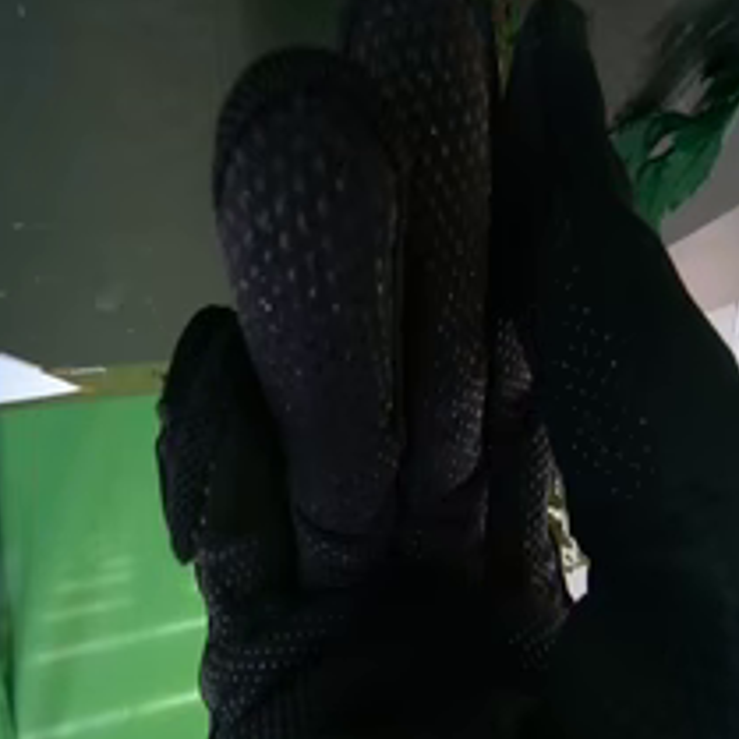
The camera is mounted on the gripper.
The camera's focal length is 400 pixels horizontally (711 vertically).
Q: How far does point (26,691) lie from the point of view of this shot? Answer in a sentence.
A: The distance between the lens and point (26,691) is 112.0 cm.
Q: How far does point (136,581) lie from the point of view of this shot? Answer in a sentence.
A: The distance between the lens and point (136,581) is 118.0 cm.
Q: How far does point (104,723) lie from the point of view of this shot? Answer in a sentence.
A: The distance between the lens and point (104,723) is 114.8 cm.
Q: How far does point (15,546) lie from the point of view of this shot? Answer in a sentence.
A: The distance between the lens and point (15,546) is 114.0 cm.
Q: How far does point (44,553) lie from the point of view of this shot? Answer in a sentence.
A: The distance between the lens and point (44,553) is 115.0 cm.
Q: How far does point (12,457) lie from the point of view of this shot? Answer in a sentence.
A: The distance between the lens and point (12,457) is 115.8 cm.
